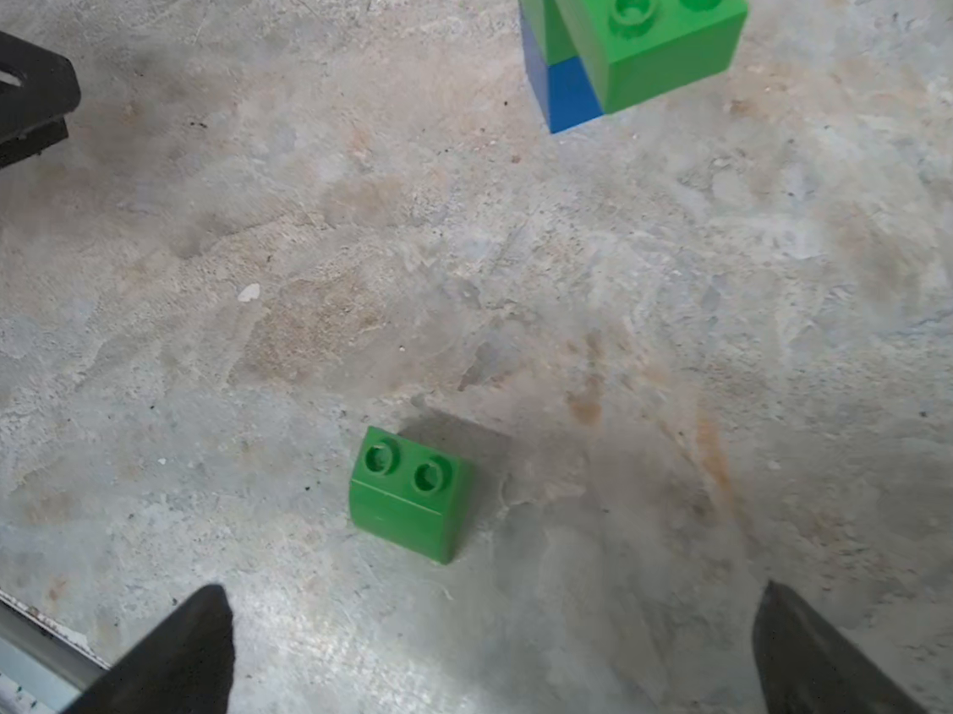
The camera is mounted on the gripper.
Is the gripper pointing at the small green brick @ (412, 484) tightly enough, meaning within 2 centimetres? Return JSON.

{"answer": false}

how much the gripper must go left-right, up-down and front-back for touching the blue brick @ (564, 94)? Measure in cm. Return JSON. Count right and up and forward as positive.

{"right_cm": 2.7, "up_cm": 5.3, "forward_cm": 15.6}

how far till the fingertips are even with the small green brick @ (412, 484)
Measure in cm. Return JSON.

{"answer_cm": 6.3}

